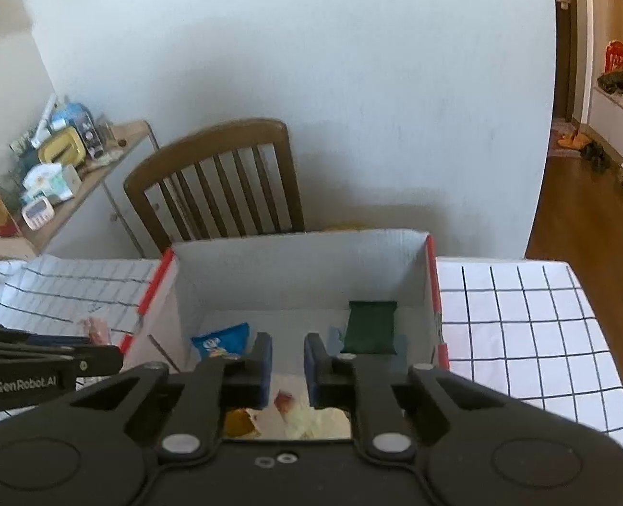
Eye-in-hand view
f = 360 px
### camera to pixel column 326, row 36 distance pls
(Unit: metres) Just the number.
0.835

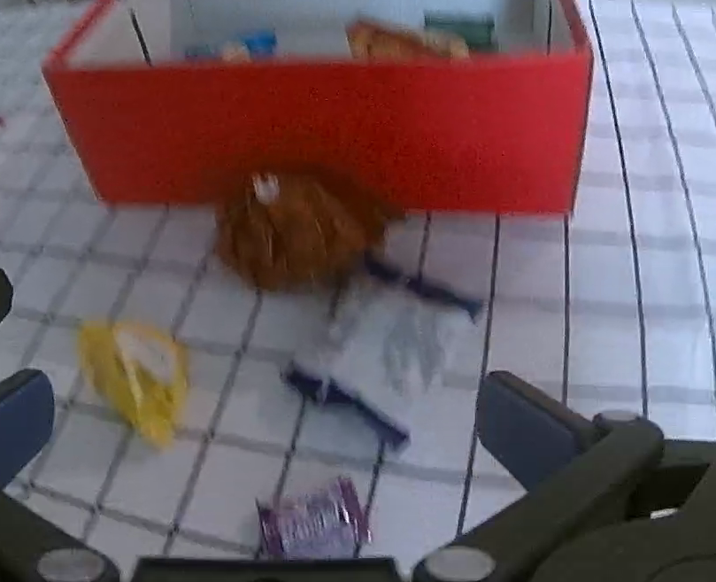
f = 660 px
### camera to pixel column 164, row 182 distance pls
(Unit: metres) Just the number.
0.368

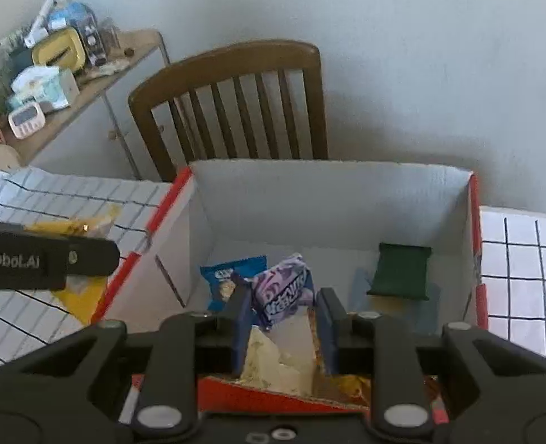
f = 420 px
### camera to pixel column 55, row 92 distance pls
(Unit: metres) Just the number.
0.831

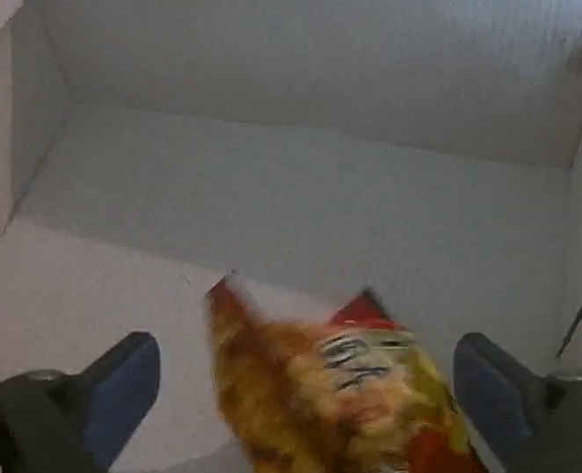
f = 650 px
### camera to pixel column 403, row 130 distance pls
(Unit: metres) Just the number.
0.312

